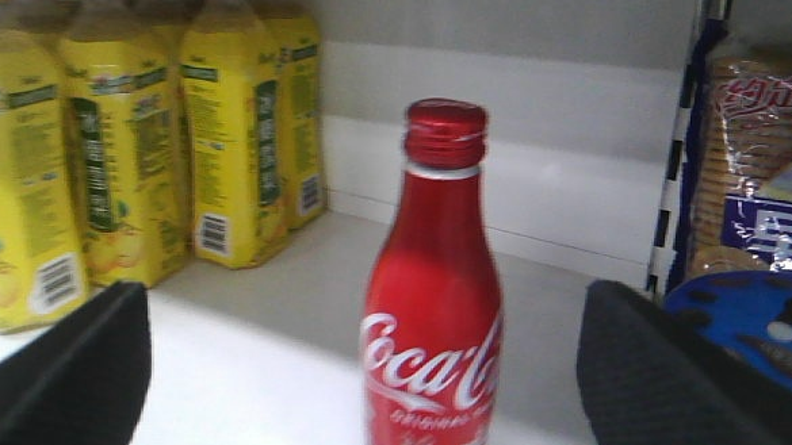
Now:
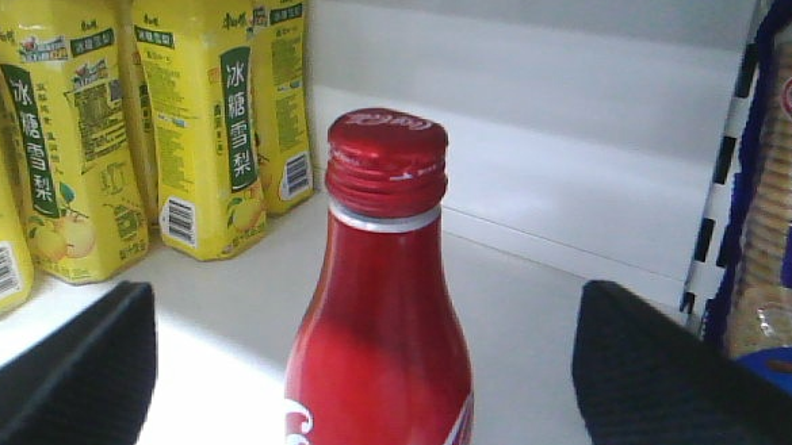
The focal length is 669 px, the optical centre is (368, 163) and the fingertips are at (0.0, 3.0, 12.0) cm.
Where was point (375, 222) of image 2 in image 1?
[440, 172]
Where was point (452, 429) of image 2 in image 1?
[491, 329]
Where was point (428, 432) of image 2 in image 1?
[477, 327]
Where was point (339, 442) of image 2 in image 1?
[415, 336]
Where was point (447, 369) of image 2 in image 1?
[488, 283]
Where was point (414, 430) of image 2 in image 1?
[468, 325]
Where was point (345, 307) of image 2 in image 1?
[417, 237]
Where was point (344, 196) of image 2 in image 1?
[418, 155]
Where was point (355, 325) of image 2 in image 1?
[425, 249]
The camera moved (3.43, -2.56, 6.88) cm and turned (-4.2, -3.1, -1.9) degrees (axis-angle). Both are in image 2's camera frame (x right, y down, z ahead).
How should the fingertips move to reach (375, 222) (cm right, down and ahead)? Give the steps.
In image 1: (440, 172)
Lens distortion: small
Without the rotation = (440, 172) rotated by (4.2, 3.1, 1.9) degrees = (477, 126)
Parallax in x = 477 - 375 = 102 px
Pixels from centre = 477 - 368 = 109 px
Depth = (focal length × move right - pixels from centre × move ahead) / parallax = (669 × 3.43 - 109 × 6.88) / 102 = (2294.67 - 749.92) / 102 = 1544.75 / 102 = 15.1 cm
Right of the camera = (x - centre x) × depth / focal length = (375 - 368) × 15.1 / 669 = 0.2 cm
Down from the camera = (y - centre y) × depth / focal length = (222 - 163) × 15.1 / 669 = 1.3 cm
Offset = (right, down, depth) - fingertips = (0.2, 1.3, 15.1) - (0.0, 3.0, 12.0) = (0.2, -1.7, 3.1) cm
Between the fingers? no
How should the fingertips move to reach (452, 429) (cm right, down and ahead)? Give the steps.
In image 1: (491, 329)
Lens distortion: small
Without the rotation = (491, 329) rotated by (4.2, 3.1, 1.9) degrees = (522, 284)
Parallax in y = 284 - 429 = -145 px
Pixels from centre = 284 - 163 = 121 px
Depth = (focal length × move down - pixels from centre × move ahead) / parallax = (669 × (-2.56) - 121 × 6.88) / (-145) = (-1712.64 - 832.48) / (-145) = -2545.12 / (-145) = 17.6 cm
Right of the camera = (x - centre x) × depth / focal length = (452 - 368) × 17.6 / 669 = 2.2 cm
Down from the camera = (y - centre y) × depth / focal length = (429 - 163) × 17.6 / 669 = 7.0 cm
Offset = (right, down, depth) - fingertips = (2.2, 7.0, 17.6) - (0.0, 3.0, 12.0) = (2.2, 4.0, 5.6) cm
Between the fingers? no
